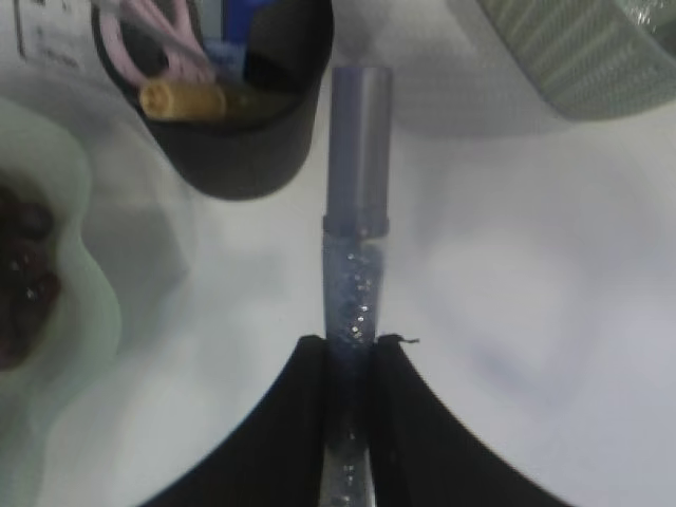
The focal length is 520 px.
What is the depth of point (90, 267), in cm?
20.9
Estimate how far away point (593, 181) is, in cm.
30.2
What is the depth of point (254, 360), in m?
0.264
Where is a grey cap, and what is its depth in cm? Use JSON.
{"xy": [362, 89], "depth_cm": 9.8}
